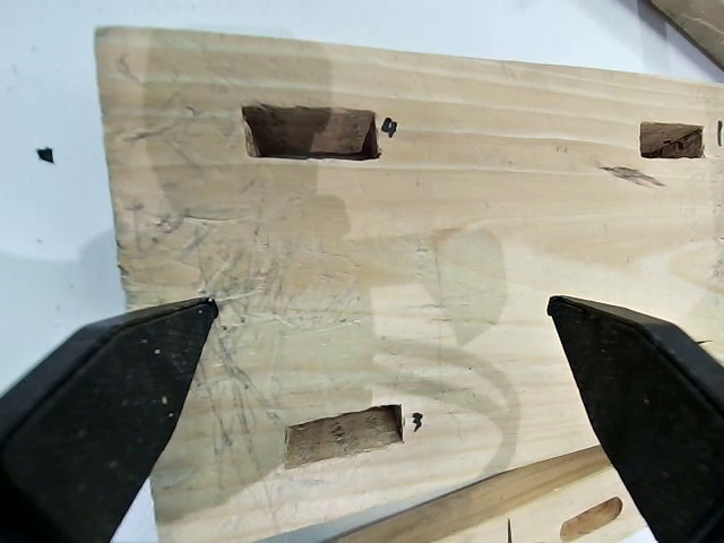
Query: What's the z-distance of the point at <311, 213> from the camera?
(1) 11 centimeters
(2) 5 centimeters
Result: (1) 11 centimeters
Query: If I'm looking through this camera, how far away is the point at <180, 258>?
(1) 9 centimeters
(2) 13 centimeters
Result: (1) 9 centimeters
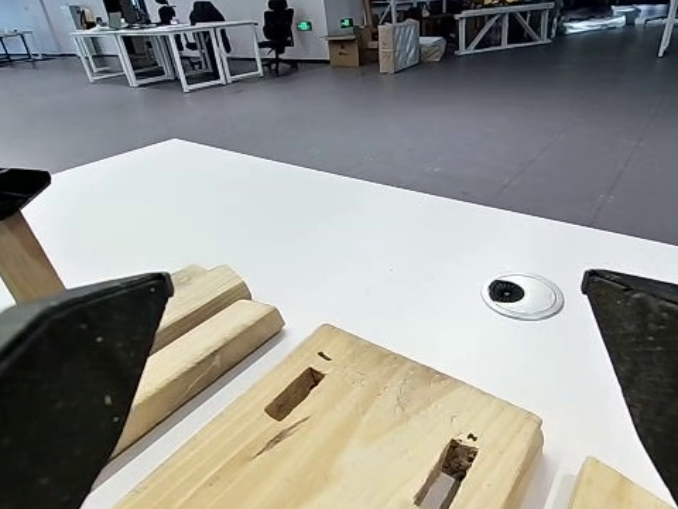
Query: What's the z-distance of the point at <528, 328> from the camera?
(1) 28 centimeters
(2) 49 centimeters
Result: (1) 28 centimeters
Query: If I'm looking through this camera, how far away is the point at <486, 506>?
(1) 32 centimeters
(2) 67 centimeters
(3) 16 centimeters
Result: (3) 16 centimeters
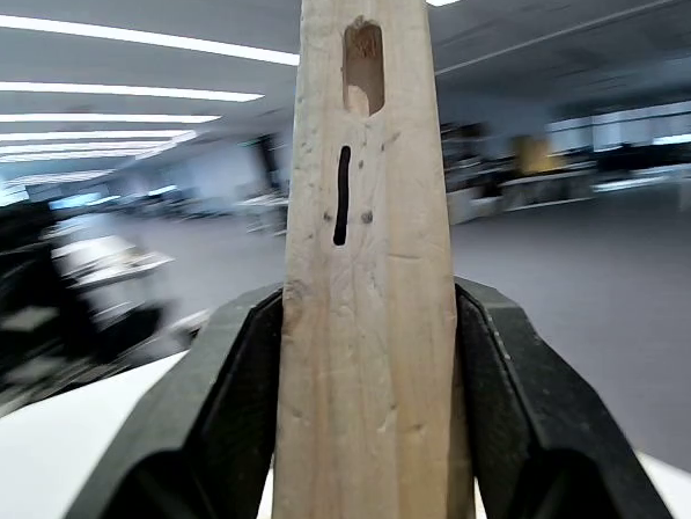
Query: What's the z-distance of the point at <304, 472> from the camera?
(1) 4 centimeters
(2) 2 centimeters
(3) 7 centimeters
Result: (3) 7 centimeters
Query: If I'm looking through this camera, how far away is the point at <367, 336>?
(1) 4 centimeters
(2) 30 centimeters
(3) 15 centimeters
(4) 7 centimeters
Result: (4) 7 centimeters
